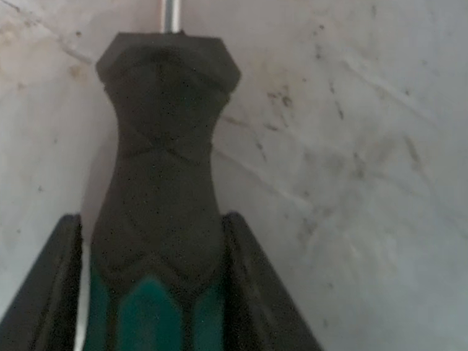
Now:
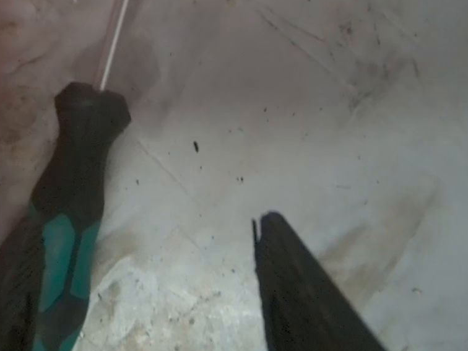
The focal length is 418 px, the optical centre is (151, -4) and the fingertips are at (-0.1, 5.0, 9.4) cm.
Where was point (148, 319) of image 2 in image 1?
out of view
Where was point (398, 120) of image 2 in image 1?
[390, 249]
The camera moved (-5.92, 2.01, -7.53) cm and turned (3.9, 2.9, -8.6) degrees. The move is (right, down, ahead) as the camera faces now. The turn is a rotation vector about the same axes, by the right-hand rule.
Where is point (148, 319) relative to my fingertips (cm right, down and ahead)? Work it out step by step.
Same point in image 1: out of view, so can't triangulate
Estimated depth ≈ 16.1 cm
Right of the camera ≈ -0.1 cm
Down from the camera ≈ 11.7 cm
From the fingertips = (right, down, depth) - fingertips = (-0.1, 11.7, 16.1) - (-0.1, 5.0, 9.4) = (0.0, 6.7, 6.7) cm
Would closing now pinch that exact spot? no
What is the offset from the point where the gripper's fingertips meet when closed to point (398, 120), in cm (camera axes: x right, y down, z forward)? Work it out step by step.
Same point in image 1: (390, 249)
Lens distortion: small
Without the rotation = (390, 249) rotated by (-3.9, -2.9, 8.6) degrees = (330, 315)
Shift in y = 315 - 120 = 195 px
Pixels from centre = 315 - (-4) = 319 px
Depth = (focal length * move down - pixels from centre * move ahead) / shift = (418 * 2.01 - 319 * (-7.53)) / 195 = (840.18 - (-2402.07)) / 195 = 3242.25 / 195 = 16.6 cm
Right of the camera ≈ 9.9 cm
Down from the camera ≈ 4.6 cm
From the fingertips = (right, down, depth) - fingertips = (9.9, 4.6, 16.6) - (-0.1, 5.0, 9.4) = (10.0, -0.4, 7.2) cm
Would closing now pinch that exact spot? no
